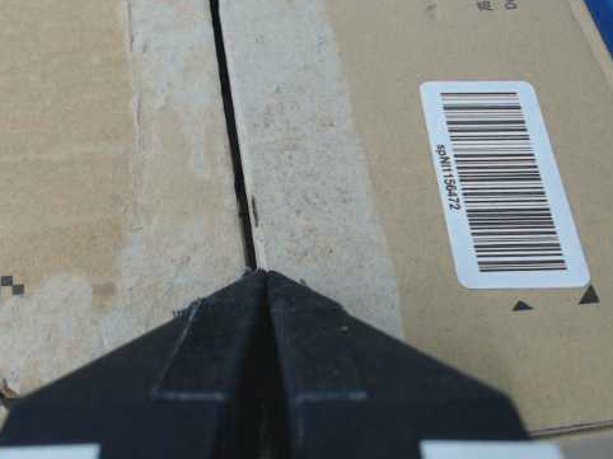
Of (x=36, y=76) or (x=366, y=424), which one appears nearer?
(x=366, y=424)

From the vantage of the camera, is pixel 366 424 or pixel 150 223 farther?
pixel 150 223

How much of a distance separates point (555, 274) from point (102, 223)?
0.093 metres

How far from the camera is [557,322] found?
0.165 m

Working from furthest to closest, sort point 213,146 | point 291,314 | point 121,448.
point 213,146, point 291,314, point 121,448

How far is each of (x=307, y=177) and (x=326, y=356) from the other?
73 millimetres

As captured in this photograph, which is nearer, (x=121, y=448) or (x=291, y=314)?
(x=121, y=448)

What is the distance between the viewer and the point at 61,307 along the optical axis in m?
0.157

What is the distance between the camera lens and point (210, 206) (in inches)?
6.78

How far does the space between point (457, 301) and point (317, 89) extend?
0.200 feet

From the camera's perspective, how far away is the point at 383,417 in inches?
3.57

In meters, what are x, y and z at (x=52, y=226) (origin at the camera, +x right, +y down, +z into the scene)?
(-0.052, -0.001, 0.168)

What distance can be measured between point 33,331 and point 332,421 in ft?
0.271

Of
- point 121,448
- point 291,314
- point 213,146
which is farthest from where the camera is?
point 213,146

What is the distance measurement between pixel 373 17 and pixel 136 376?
13.1 centimetres

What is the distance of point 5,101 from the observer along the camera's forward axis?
7.30 inches

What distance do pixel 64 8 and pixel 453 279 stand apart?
115 mm

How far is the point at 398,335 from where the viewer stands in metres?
0.160

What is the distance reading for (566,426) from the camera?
153 millimetres

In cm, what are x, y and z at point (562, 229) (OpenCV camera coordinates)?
(5.4, 0.0, 17.7)

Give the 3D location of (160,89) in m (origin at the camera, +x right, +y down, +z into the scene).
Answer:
(-0.033, -0.032, 0.189)

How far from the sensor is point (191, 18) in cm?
20.2

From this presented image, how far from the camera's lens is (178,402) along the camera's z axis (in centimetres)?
9.7
